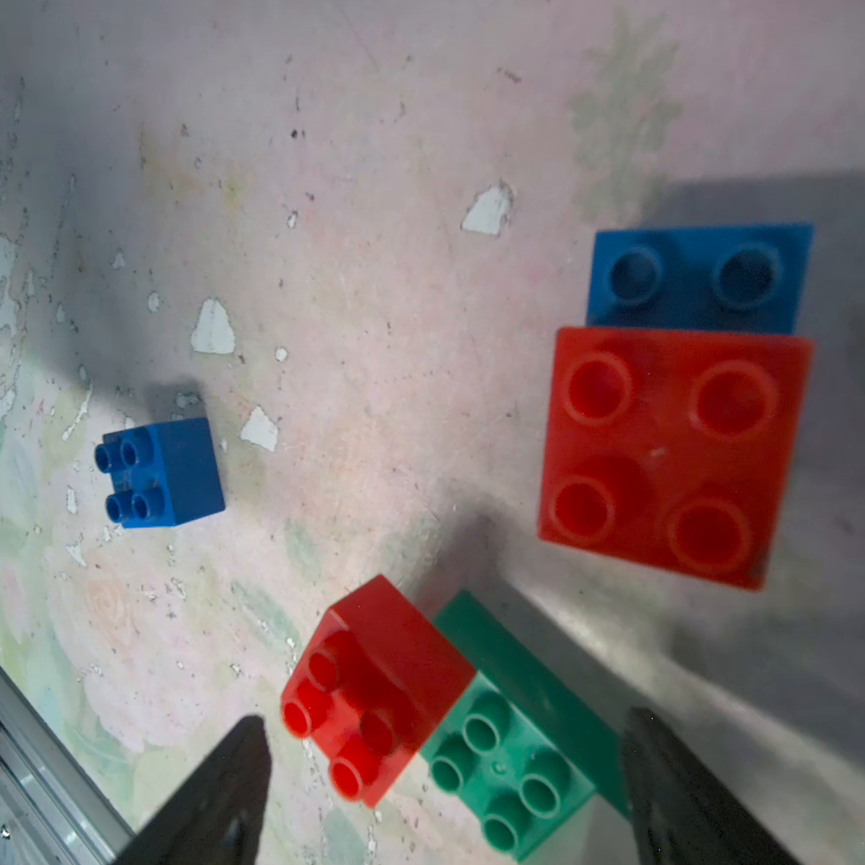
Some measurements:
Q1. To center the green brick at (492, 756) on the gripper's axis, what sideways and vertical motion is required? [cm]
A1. 1.4 centimetres to the right, then 2.3 centimetres down

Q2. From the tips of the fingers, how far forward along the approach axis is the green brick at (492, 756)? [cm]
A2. About 1.0 centimetres

